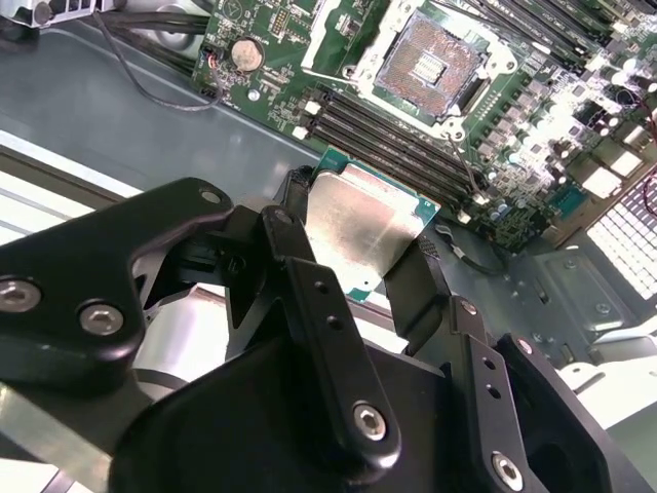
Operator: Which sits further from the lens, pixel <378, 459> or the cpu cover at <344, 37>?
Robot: the cpu cover at <344, 37>
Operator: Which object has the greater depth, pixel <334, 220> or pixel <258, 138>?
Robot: pixel <258, 138>
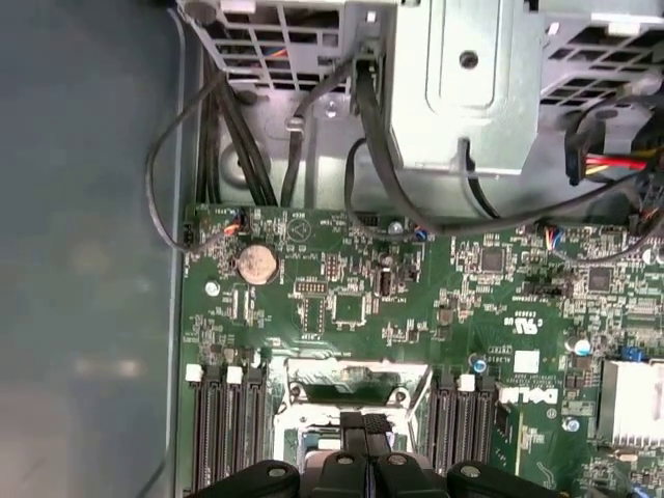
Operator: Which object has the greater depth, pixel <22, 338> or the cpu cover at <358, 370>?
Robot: the cpu cover at <358, 370>
